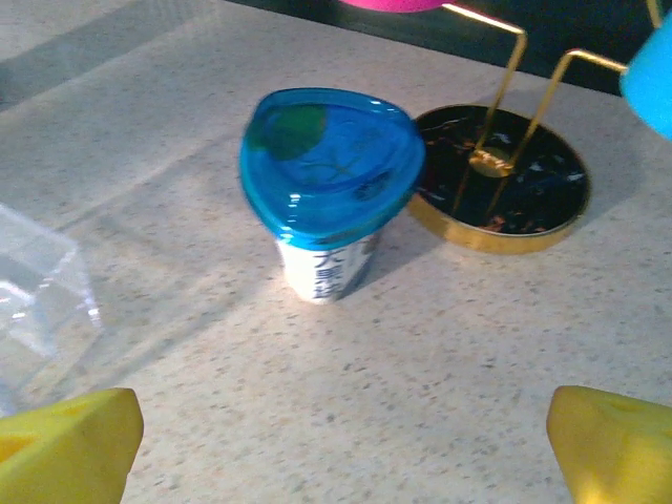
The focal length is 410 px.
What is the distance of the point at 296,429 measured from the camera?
0.227m

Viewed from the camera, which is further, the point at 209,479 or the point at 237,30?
the point at 237,30

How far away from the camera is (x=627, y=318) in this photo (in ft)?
0.896

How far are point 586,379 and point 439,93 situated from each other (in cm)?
29.4

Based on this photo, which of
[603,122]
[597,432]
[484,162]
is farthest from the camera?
[603,122]

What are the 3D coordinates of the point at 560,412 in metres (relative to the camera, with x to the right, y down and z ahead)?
(0.049, 0.034, 0.089)

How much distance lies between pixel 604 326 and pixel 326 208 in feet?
0.692

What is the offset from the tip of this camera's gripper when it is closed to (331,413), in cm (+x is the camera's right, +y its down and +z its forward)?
(-0.5, 5.4, 14.0)

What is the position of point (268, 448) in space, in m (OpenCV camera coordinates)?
(-0.037, 0.104, 0.221)

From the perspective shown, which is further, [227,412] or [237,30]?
[237,30]

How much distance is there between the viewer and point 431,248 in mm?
301

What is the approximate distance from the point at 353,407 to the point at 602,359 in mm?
160

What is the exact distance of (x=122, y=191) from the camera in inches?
12.73

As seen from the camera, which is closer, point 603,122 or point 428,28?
point 603,122

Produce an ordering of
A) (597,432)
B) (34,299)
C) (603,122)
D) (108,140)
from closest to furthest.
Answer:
1. (597,432)
2. (34,299)
3. (108,140)
4. (603,122)

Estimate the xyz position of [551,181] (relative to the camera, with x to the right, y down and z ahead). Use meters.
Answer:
(0.167, -0.059, 0.318)

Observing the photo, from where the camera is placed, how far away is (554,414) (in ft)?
0.298

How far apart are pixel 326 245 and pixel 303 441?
0.114 meters

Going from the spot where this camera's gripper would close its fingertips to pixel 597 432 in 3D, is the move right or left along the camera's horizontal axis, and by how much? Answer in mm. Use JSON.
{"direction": "right", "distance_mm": 48}

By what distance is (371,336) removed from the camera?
0.854 feet

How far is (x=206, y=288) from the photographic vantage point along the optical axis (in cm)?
27.6

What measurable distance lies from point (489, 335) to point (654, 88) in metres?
0.158

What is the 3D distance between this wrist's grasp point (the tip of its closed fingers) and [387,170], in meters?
0.131

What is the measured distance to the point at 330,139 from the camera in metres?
0.212

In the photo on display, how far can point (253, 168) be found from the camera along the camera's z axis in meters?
0.201

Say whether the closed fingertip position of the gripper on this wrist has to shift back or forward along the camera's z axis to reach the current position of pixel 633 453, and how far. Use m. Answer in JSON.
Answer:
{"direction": "back", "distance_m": 0.025}

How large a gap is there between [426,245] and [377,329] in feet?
0.257
